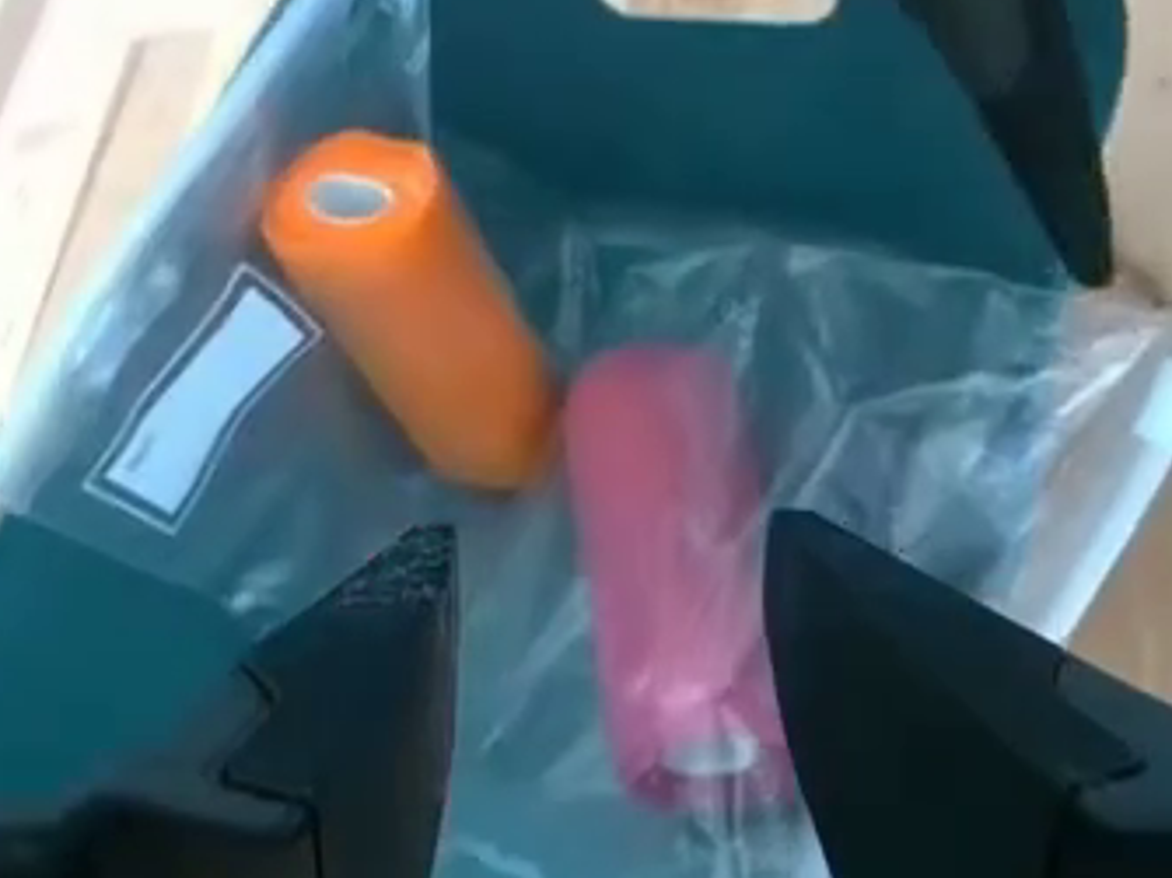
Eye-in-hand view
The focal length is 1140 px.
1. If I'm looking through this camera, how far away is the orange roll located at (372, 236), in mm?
249 millimeters
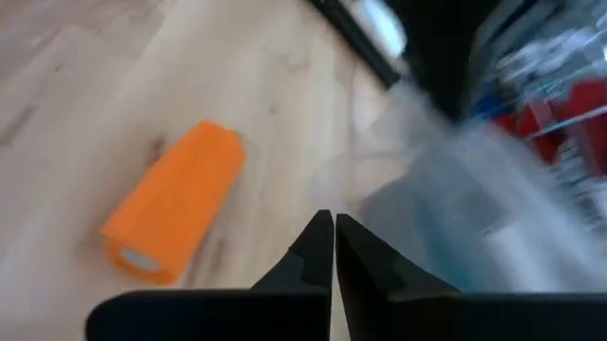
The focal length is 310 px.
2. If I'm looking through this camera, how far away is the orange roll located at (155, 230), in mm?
161 millimeters
